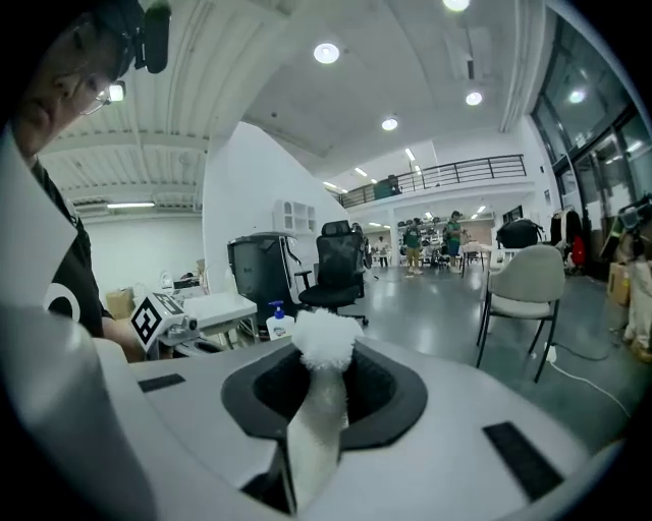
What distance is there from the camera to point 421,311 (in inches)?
68.60

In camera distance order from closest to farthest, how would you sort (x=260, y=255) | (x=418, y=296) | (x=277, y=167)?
1. (x=260, y=255)
2. (x=418, y=296)
3. (x=277, y=167)

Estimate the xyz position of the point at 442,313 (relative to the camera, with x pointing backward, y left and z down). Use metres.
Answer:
(-1.568, -1.444, 0.693)

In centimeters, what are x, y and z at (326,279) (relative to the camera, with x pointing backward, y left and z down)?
(-167.3, -0.8, 23.5)

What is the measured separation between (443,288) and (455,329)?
159.2 centimetres

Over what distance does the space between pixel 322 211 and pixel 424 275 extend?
3301mm

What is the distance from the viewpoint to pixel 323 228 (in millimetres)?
1809

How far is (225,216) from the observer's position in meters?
1.630

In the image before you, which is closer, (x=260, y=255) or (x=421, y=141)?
(x=260, y=255)

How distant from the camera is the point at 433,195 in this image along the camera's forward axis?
4692 mm

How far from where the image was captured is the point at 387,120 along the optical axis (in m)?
3.914

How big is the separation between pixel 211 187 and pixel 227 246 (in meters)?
0.737

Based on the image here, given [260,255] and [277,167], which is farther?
[277,167]

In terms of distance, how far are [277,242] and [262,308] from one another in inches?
26.85

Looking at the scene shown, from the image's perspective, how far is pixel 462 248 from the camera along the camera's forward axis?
312.7cm

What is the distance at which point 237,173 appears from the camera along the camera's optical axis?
7.305ft

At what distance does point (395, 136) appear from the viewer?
4.526m

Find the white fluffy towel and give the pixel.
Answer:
[324, 342]
